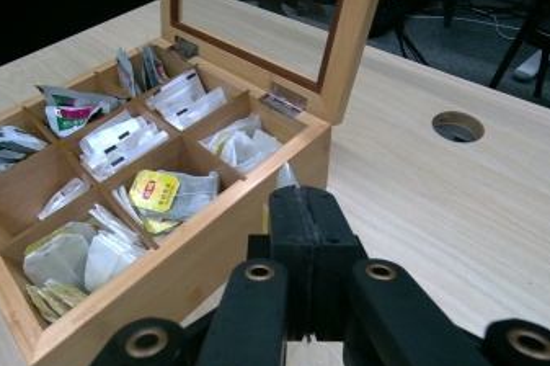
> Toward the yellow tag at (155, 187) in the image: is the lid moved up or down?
down
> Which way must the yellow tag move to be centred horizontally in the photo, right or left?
right
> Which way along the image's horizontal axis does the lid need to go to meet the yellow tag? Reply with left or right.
left
